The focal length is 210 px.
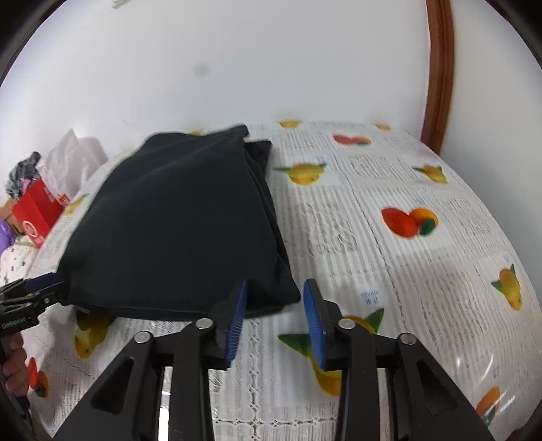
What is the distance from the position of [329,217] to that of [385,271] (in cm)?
8.5

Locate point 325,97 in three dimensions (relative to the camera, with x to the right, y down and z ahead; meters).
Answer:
(0.118, -0.322, 0.419)

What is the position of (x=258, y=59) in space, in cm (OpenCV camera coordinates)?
(-3.7, -38.4, 35.3)

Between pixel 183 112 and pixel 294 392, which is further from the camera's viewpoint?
pixel 183 112

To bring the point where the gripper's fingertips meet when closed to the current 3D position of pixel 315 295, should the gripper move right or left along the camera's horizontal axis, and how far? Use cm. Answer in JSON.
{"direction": "right", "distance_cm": 1.9}

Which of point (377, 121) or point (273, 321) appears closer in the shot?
point (273, 321)

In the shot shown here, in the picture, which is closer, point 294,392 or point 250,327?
point 294,392

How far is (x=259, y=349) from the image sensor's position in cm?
13.6

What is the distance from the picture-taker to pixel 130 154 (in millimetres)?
441

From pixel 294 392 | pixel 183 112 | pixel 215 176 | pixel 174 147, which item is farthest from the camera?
pixel 183 112

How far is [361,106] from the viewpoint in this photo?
43.0cm

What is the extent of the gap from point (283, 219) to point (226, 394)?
17.7cm

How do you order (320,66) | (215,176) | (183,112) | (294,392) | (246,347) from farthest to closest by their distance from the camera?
(183,112) → (320,66) → (215,176) → (246,347) → (294,392)

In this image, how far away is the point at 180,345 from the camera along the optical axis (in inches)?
2.45

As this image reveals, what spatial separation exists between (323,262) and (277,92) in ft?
1.381

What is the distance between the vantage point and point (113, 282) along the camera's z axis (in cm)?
12.8

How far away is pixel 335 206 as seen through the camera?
0.778ft

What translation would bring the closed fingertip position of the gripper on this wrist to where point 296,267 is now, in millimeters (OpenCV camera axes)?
(17, -5, 56)

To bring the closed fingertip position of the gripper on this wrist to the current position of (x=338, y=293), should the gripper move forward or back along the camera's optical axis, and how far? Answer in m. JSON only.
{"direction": "forward", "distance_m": 0.034}

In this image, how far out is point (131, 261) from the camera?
0.137m

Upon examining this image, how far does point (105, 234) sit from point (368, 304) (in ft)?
0.796

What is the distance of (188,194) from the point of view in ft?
0.552

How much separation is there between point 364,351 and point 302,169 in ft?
0.892

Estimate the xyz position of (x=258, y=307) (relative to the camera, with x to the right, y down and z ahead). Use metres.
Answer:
(-0.011, 0.048, 0.126)

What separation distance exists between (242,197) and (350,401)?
154 millimetres

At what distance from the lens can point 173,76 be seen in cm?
35.7

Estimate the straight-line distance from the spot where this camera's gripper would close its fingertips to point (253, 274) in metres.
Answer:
0.018
